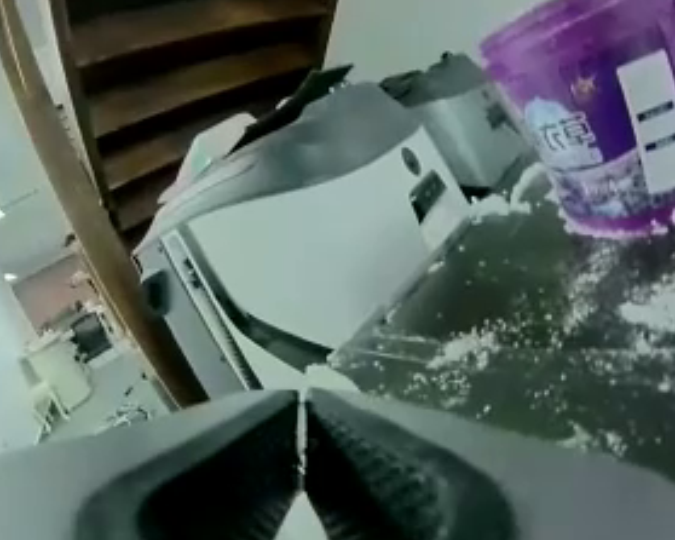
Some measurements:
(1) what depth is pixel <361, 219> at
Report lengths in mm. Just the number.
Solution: 508
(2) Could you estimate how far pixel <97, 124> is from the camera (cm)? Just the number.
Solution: 105
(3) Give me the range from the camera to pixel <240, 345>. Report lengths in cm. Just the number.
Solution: 63
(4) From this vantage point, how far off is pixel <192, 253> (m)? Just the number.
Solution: 0.59
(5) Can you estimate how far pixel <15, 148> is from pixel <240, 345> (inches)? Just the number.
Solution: 146
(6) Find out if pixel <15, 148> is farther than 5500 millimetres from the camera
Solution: No
